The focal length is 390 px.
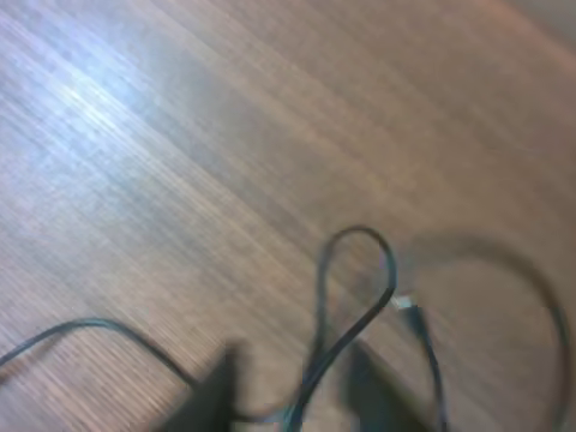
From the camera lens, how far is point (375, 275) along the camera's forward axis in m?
0.229

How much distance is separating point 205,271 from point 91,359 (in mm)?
76

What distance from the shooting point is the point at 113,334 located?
217 mm

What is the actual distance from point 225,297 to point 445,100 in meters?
0.189

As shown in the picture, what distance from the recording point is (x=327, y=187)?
23.8 centimetres

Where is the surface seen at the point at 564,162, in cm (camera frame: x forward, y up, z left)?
(24.8, 3.5, -18.2)

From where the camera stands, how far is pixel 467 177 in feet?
0.799

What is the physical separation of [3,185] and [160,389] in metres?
0.150

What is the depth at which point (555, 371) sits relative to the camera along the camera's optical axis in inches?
8.73

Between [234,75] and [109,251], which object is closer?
[109,251]

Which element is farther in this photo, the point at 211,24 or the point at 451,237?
the point at 211,24

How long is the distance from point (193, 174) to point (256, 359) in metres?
0.114

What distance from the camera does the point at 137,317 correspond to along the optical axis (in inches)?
8.62

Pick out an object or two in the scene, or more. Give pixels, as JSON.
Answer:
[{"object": "cable", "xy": [353, 231]}]

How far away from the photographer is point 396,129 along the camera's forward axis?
0.248 m

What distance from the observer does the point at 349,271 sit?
22.9cm

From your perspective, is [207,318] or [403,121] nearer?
[207,318]

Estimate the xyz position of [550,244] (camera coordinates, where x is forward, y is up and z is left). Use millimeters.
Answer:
(237, -18, -164)
